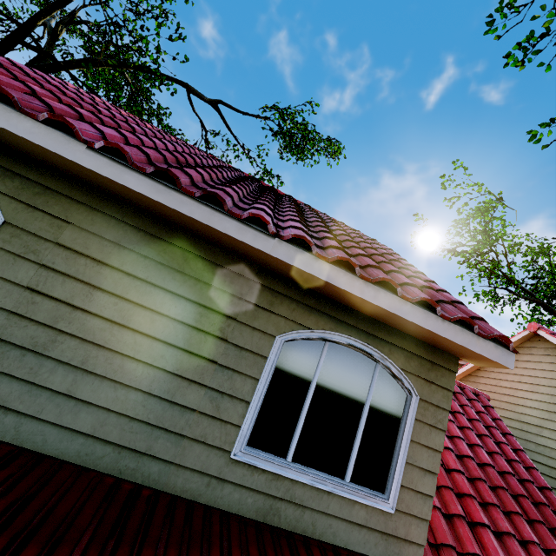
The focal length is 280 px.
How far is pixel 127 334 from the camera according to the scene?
9.34ft

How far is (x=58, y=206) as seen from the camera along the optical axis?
9.57 feet

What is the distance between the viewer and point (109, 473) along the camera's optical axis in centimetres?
257

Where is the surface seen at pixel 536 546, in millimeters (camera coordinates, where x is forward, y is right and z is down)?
(4781, 4445, 4609)

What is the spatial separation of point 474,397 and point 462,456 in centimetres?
282

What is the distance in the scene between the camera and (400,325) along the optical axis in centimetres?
346

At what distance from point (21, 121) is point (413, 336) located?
484 cm

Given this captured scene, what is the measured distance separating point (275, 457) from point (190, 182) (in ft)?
10.3

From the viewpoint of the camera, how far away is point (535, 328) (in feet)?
31.0

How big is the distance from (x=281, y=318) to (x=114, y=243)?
2009mm

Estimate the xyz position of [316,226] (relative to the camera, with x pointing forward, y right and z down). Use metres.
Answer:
(4.63, 0.64, -0.86)

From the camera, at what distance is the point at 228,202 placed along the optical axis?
2.96 m

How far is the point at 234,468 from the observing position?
9.31ft

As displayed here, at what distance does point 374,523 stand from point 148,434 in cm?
264

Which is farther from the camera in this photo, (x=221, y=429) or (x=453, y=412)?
(x=453, y=412)

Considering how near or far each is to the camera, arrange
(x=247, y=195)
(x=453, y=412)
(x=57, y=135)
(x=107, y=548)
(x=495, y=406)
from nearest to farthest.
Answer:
1. (x=107, y=548)
2. (x=57, y=135)
3. (x=247, y=195)
4. (x=453, y=412)
5. (x=495, y=406)

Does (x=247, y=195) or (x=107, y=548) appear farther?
(x=247, y=195)

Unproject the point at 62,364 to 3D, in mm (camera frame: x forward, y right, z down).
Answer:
(2658, -2056, 827)

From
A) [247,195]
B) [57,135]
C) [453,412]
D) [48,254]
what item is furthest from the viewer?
[453,412]

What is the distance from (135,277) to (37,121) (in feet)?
5.49

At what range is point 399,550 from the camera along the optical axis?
3088 millimetres

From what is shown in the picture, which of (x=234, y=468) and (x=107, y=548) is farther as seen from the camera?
(x=234, y=468)

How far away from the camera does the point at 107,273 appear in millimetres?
2910
